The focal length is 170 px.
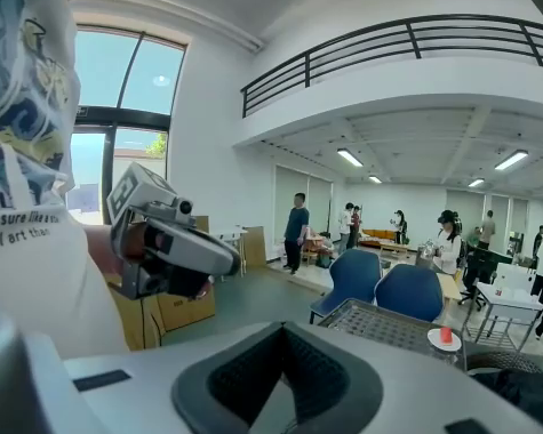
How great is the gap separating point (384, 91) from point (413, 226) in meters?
5.322

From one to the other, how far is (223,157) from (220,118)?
802 mm

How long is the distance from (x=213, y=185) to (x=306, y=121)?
2044 millimetres

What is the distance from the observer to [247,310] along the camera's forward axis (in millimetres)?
1867

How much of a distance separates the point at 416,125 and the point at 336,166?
347.5 cm

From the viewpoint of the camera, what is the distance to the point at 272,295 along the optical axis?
2309 mm

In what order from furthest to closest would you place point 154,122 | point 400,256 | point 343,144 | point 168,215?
point 400,256 → point 343,144 → point 154,122 → point 168,215

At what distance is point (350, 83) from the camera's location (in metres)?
1.665

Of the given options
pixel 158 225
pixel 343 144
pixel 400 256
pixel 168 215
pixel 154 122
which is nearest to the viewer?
pixel 158 225

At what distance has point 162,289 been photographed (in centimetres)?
19.9

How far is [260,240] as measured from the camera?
3.998 meters

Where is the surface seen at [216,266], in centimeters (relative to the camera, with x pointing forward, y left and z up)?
(14.9, 5.0, -4.4)

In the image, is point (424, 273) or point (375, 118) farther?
point (375, 118)

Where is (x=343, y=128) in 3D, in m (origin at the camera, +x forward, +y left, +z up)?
(2.571, -1.143, 1.480)

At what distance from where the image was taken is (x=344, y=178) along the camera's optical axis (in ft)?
21.166

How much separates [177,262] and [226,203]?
11.429 feet

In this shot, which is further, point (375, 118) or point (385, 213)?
point (385, 213)

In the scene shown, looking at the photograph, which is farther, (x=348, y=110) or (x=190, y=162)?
(x=190, y=162)

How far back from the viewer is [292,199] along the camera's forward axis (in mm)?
5027

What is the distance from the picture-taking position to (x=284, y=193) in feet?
15.675

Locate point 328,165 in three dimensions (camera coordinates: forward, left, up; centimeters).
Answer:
(557.8, -189.2, 178.7)

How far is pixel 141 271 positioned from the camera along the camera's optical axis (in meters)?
0.170

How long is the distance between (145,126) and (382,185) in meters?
6.951
